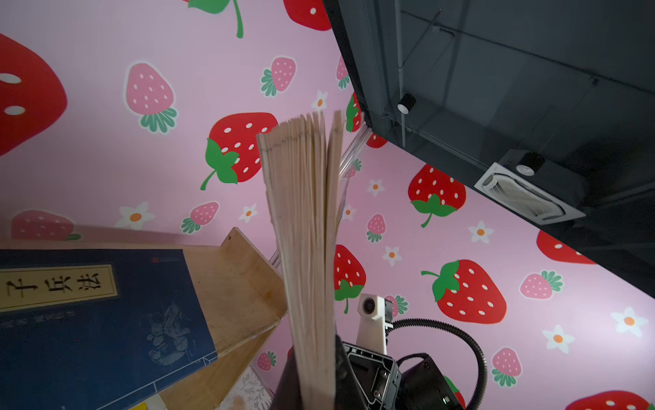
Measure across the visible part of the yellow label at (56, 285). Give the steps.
Real span ~ 2.9 cm
Endpoints: (54, 267), (59, 303)
Span in the image = sqrt((59 - 54)**2 + (303 - 267)**2) = 36 px
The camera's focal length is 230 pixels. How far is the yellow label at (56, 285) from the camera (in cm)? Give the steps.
Distance from the camera = focal length * real span / span in the image = 230 * 2.9 / 36 = 18.5 cm
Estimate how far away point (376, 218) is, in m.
0.82
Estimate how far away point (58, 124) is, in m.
0.29
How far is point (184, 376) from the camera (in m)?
0.21
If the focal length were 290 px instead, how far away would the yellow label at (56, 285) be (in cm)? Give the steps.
Distance from the camera = focal length * real span / span in the image = 290 * 2.9 / 36 = 23.4 cm
